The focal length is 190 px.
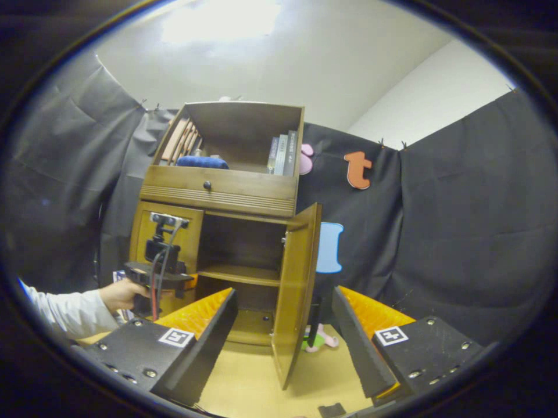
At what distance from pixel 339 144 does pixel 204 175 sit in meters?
0.918

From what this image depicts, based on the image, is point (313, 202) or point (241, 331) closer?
point (241, 331)

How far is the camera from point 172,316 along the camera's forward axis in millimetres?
86

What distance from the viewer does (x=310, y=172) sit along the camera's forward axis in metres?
1.050

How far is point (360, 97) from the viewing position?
1722 millimetres

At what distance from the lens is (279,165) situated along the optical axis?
0.729 meters

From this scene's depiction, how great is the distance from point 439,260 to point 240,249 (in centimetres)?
98.8

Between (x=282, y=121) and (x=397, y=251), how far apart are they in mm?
1029

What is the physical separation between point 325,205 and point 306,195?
126 millimetres

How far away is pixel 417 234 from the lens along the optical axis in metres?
0.802

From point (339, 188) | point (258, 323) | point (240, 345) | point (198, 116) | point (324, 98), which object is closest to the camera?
point (240, 345)

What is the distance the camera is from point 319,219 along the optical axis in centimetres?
28.3

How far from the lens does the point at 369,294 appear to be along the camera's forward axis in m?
0.872

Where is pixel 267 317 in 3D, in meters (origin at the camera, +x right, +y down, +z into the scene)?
(-0.059, 0.560, 0.712)

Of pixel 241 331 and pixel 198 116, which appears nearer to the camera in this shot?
pixel 241 331

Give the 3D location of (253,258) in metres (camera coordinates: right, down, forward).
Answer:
(-0.127, 0.277, 0.892)

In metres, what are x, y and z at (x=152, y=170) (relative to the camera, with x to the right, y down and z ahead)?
(-0.465, -0.161, 0.558)

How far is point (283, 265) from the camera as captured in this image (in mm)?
533

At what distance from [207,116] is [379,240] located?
123.4cm

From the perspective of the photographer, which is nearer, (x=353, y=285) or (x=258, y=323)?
(x=258, y=323)

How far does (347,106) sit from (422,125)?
120.8cm

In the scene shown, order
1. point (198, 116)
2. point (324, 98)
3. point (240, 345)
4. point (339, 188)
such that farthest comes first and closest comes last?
point (324, 98) > point (339, 188) > point (198, 116) > point (240, 345)

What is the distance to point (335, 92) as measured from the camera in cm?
173.8
